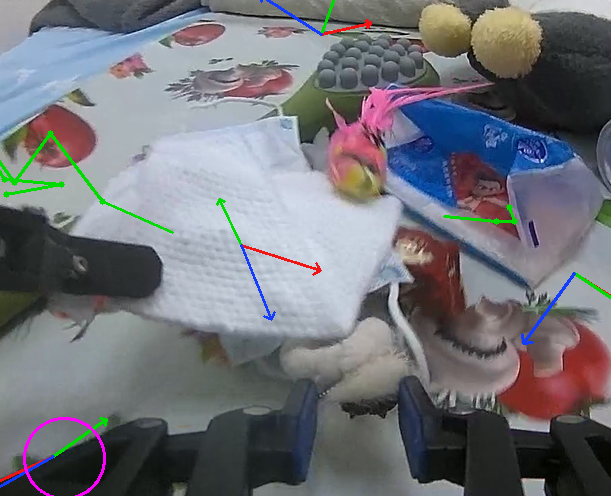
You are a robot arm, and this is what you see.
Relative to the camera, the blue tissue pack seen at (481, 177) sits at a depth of twenty-eight centimetres.
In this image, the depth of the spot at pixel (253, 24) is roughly fifty-eight centimetres.
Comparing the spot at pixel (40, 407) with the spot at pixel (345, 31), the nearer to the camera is the spot at pixel (40, 407).
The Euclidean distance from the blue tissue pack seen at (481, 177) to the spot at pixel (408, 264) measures ten centimetres.
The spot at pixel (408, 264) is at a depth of twenty-two centimetres.
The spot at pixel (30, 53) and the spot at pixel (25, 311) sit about sixty-one centimetres from each other.
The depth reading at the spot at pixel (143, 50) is fifty-one centimetres.
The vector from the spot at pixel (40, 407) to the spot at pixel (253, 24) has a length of fifty-one centimetres.
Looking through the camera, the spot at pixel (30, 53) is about sixty-seven centimetres away.
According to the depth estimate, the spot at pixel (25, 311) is twenty-six centimetres from the camera.
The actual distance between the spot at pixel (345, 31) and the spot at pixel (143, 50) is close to twenty-three centimetres.
